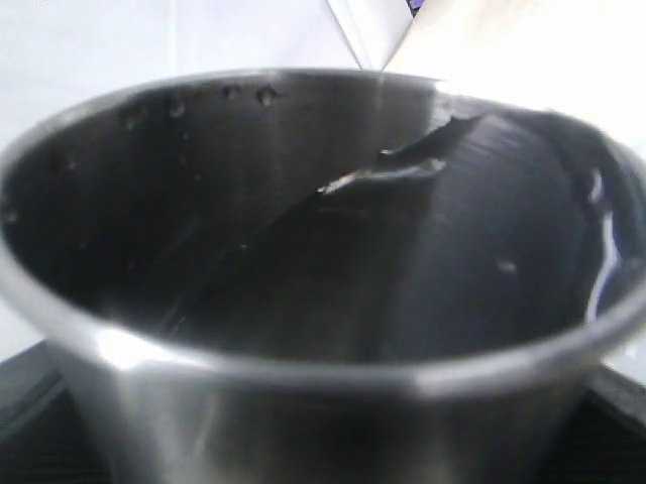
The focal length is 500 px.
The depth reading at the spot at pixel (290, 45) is 62 cm.
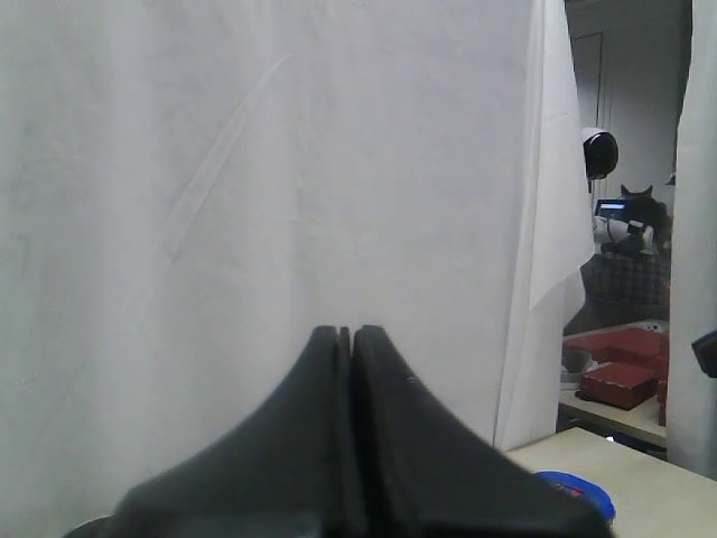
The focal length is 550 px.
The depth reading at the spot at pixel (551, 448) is 104 cm.
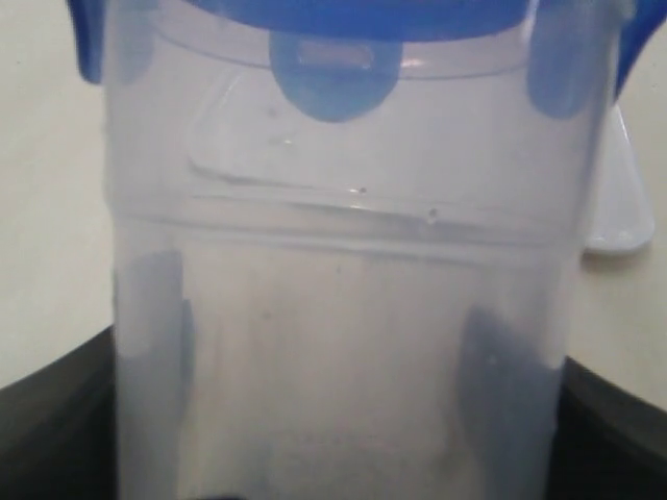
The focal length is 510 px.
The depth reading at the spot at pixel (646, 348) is 21 cm.
